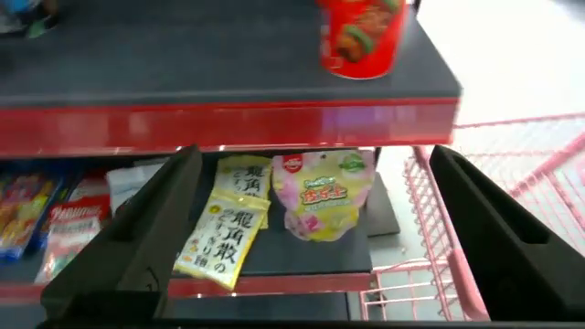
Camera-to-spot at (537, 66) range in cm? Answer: 170.9
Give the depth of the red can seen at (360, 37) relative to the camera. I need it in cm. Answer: 22.7
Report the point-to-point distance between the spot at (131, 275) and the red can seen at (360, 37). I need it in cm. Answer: 22.1
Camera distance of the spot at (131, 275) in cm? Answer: 6.8
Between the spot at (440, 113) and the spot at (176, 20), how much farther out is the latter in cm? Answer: 8.4
